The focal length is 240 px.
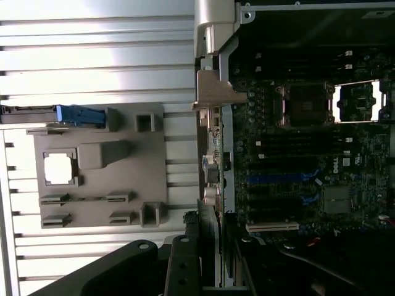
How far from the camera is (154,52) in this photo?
1.313 feet

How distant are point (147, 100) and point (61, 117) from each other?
17.8cm

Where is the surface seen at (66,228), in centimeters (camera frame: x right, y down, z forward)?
(-23.0, 13.7, 42.4)

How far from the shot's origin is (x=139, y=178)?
413mm

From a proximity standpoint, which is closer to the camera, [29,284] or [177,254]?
[177,254]

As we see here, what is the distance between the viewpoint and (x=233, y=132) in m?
0.40

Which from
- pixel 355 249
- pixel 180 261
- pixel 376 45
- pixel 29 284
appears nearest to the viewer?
pixel 180 261

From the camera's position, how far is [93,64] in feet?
1.32

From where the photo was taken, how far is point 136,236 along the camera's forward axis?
427 mm

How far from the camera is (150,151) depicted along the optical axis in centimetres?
41.0

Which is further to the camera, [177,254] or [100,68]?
[100,68]

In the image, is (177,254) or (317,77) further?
(317,77)

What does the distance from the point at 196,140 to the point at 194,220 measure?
0.28m

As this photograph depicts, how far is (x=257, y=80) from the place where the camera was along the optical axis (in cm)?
38.8

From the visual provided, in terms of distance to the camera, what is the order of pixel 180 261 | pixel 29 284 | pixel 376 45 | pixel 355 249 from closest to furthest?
pixel 180 261 → pixel 355 249 → pixel 376 45 → pixel 29 284

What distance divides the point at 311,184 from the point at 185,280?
1.255 ft

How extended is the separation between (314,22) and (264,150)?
7.36 inches

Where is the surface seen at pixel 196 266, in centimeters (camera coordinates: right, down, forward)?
(0.0, 4.1, 8.6)

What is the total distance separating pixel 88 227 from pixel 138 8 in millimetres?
381

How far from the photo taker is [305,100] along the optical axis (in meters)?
0.39

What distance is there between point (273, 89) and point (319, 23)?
0.12 meters

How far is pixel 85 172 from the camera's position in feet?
1.34

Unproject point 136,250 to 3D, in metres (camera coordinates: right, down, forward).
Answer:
(-0.024, 0.040, 0.096)
